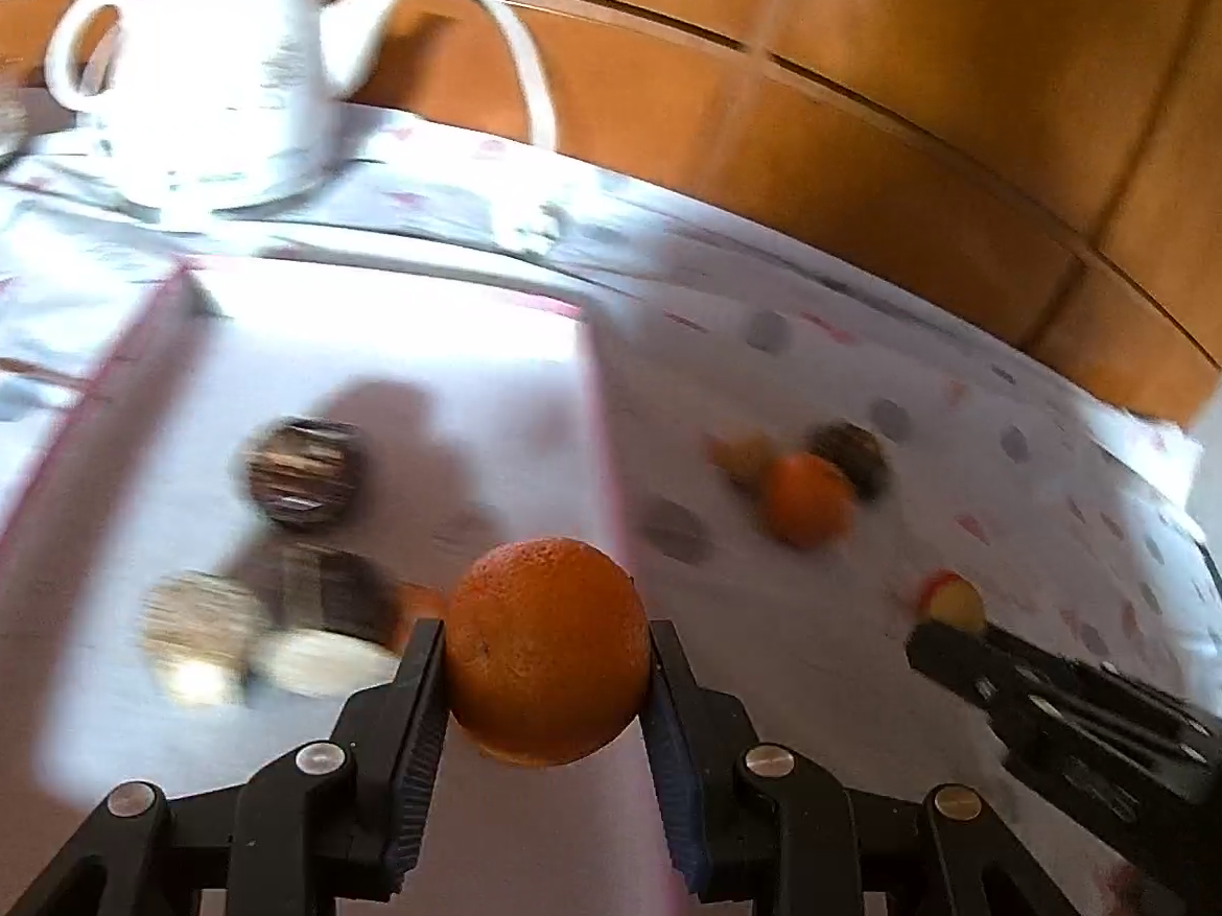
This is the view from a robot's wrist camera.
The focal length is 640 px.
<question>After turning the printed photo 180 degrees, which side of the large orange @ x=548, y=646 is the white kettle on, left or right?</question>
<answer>Right.</answer>
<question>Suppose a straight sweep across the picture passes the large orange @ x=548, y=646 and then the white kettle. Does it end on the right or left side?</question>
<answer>Left.</answer>
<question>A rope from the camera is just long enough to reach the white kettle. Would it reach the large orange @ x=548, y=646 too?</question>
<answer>Yes.</answer>
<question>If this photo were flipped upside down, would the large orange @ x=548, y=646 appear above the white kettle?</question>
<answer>Yes.</answer>
